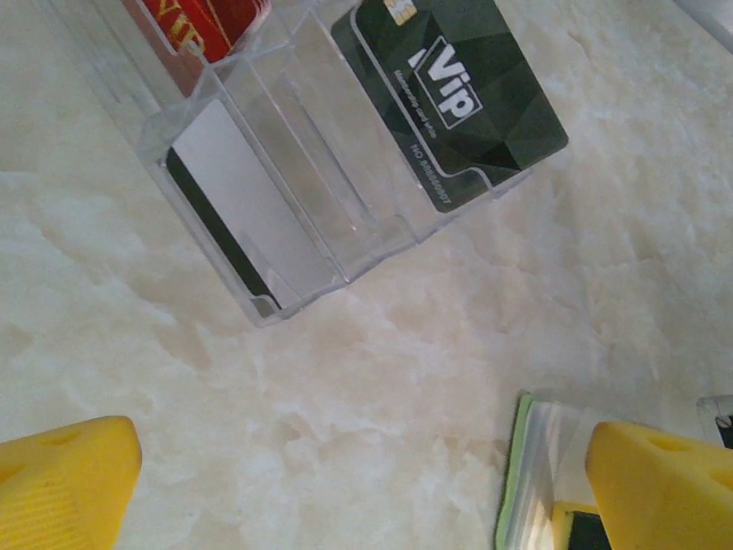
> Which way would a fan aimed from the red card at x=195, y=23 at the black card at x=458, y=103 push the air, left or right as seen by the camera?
right
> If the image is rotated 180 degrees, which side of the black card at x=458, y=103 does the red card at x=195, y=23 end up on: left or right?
right
